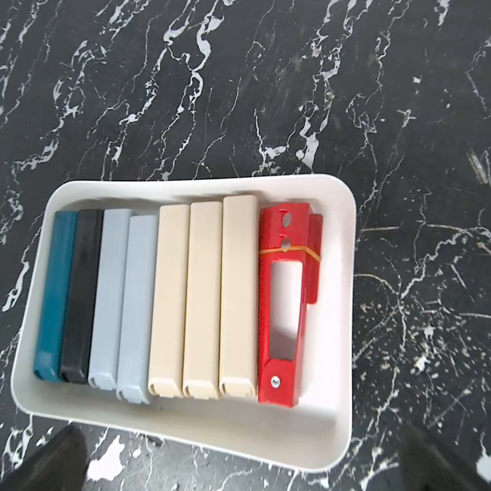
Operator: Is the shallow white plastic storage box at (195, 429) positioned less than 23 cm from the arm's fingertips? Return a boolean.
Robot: True
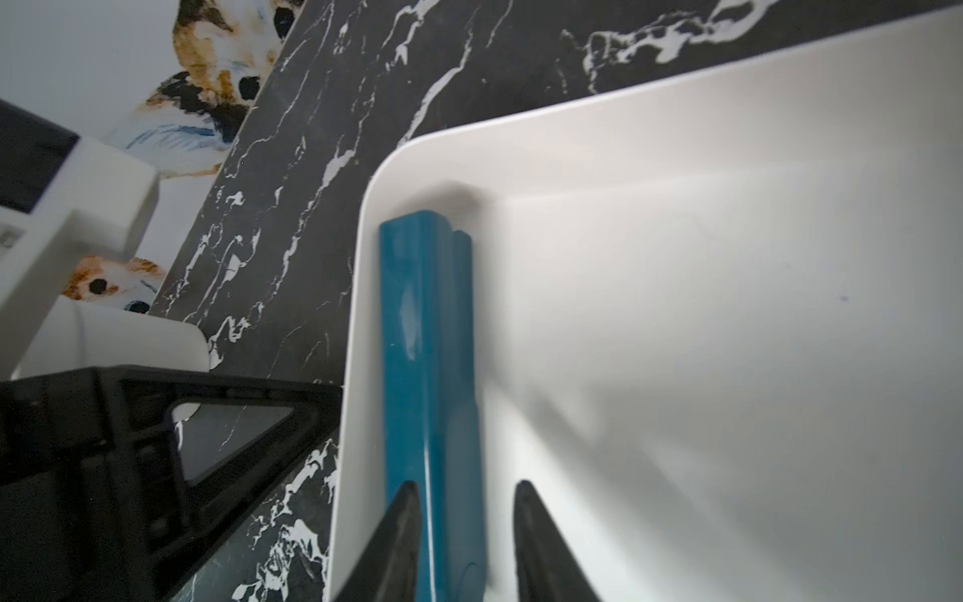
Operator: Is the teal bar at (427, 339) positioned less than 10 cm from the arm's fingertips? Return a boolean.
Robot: True
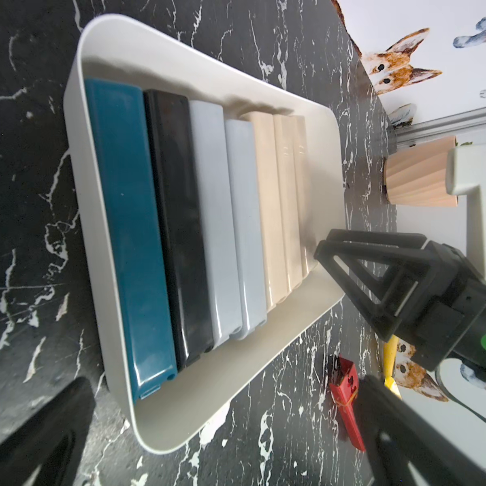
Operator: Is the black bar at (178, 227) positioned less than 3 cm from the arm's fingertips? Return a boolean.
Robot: False
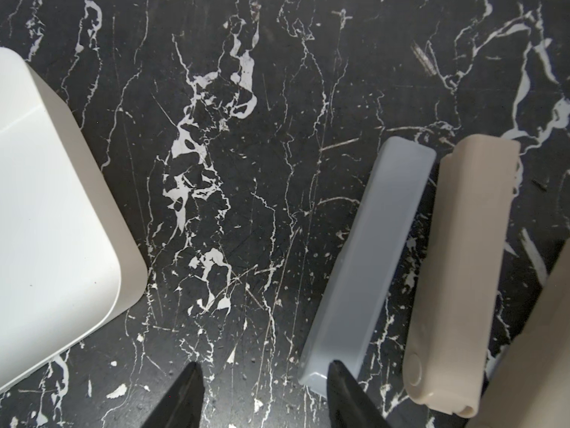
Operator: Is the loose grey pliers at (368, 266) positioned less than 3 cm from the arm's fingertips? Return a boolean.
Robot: False
